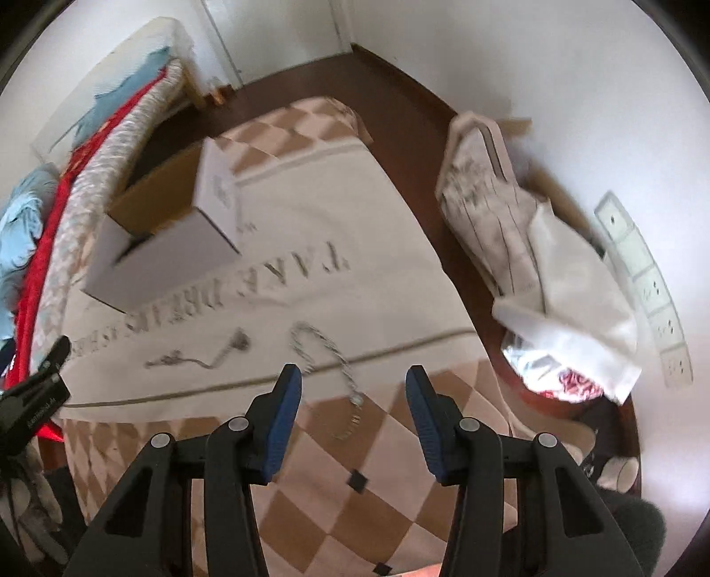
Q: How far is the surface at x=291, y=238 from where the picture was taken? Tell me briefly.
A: 23.7 cm or so.
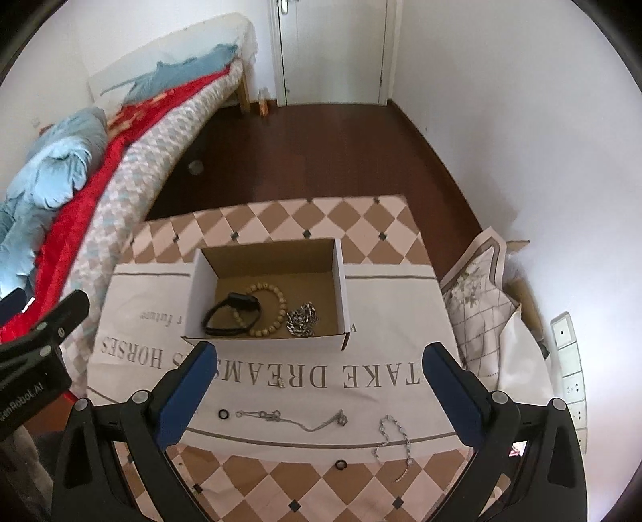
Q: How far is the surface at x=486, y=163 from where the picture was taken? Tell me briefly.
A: 77.3 cm or so.
